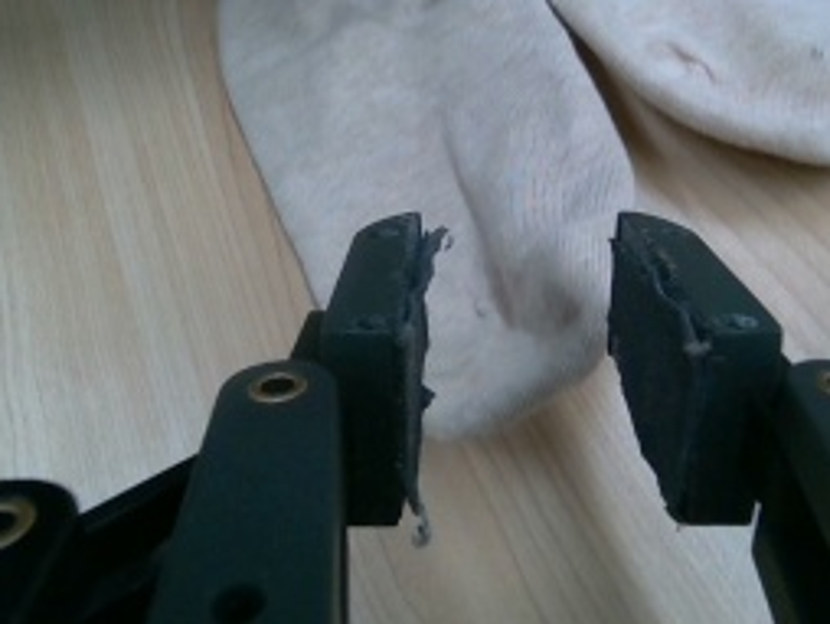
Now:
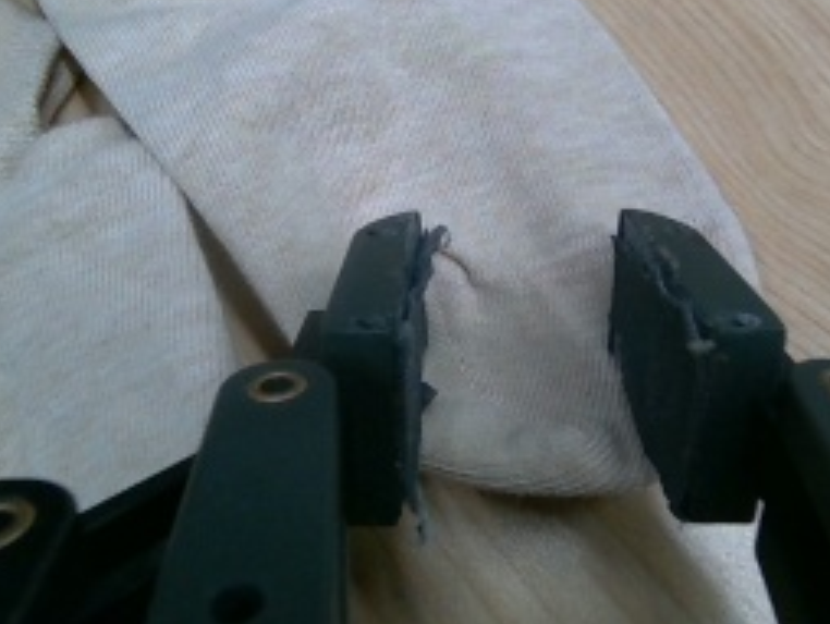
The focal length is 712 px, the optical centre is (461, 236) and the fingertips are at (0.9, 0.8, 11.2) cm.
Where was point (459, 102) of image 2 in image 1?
out of view
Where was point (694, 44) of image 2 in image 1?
out of view
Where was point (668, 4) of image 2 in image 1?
out of view
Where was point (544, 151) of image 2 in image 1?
[761, 4]
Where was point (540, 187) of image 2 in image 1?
[759, 23]
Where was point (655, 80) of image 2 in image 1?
out of view
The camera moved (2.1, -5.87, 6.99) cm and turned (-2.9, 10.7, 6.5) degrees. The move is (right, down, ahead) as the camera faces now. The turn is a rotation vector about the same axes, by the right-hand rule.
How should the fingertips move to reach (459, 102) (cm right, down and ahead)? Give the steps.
Same point in image 1: out of view, so can't triangulate
Depth by eye ≈ 11.2 cm
Right of the camera = (x − centre x) × depth / focal length = (459 − 461) × 11.2 / 712 = 0.0 cm
Down from the camera = (y − centre y) × depth / focal length = (102 − 236) × 11.2 / 712 = -2.1 cm
Offset = (right, down, depth) − fingertips = (0.0, -2.1, 11.2) − (0.9, 0.8, 11.2) = (-0.9, -2.9, 0.0) cm
Would the fingertips close on that exact spot? no
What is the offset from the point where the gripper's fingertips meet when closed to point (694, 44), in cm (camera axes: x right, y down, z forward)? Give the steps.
Same point in image 1: out of view, so can't triangulate
Depth by eye ≈ 13.8 cm
Right of the camera = (x − centre x) × depth / focal length = (694 − 461) × 13.8 / 712 = 4.5 cm
Down from the camera = (y − centre y) × depth / focal length = (44 − 236) × 13.8 / 712 = -3.7 cm
Offset = (right, down, depth) − fingertips = (4.5, -3.7, 13.8) − (0.9, 0.8, 11.2) = (3.6, -4.5, 2.6) cm
Would the fingertips close on that exact spot? no
